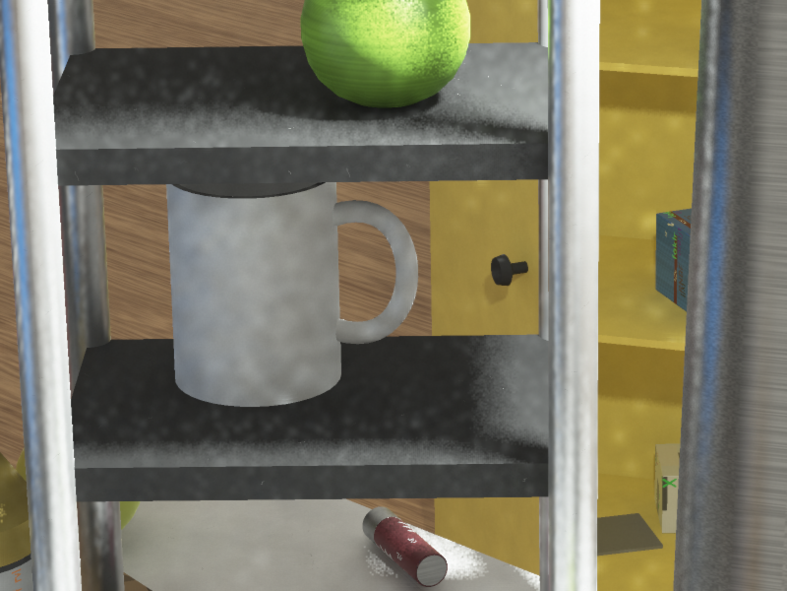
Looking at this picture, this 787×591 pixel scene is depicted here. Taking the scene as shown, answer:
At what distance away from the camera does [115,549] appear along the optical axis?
4.898ft

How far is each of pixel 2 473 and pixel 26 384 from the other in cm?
8.8

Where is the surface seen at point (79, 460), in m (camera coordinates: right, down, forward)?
(-0.134, 0.070, 1.328)

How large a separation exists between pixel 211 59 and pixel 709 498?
16.30 inches

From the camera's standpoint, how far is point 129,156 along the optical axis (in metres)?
1.272

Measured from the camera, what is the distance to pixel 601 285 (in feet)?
9.940

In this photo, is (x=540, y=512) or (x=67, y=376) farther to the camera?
(x=540, y=512)

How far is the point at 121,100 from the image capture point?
4.380ft

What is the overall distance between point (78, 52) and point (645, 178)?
1.772m

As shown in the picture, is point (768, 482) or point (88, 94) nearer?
point (768, 482)

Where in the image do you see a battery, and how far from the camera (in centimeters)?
(404, 547), 157.6 centimeters

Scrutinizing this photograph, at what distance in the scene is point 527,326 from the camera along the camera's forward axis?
2.719 metres

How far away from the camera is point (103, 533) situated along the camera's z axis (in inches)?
58.53

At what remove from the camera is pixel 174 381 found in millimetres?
1411

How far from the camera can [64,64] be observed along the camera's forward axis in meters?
1.407

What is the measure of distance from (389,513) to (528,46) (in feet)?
1.020

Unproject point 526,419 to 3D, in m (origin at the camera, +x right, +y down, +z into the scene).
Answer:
(0.058, 0.054, 1.362)

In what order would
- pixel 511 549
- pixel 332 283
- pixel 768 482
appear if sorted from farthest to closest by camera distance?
pixel 511 549 > pixel 332 283 > pixel 768 482
